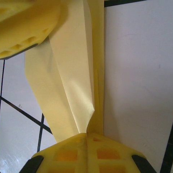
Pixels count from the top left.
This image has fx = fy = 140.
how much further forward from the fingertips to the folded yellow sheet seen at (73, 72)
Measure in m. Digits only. 0.021
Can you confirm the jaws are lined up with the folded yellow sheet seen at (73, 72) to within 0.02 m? no
